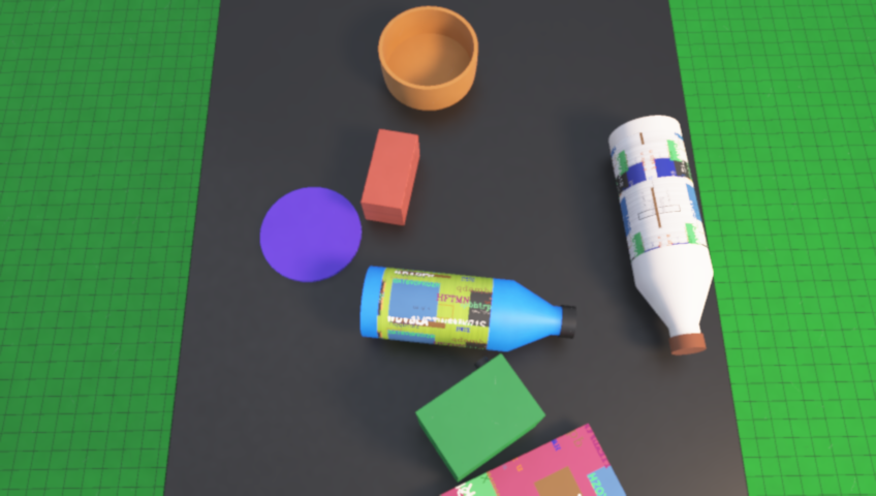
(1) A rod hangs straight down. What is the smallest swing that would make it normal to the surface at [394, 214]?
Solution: ~90 deg
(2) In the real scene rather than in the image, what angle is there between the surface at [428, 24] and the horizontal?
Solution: ~87 deg
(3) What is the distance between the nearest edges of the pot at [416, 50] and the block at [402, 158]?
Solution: ~5 centimetres
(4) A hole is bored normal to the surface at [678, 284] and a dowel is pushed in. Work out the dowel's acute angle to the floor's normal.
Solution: ~30 deg
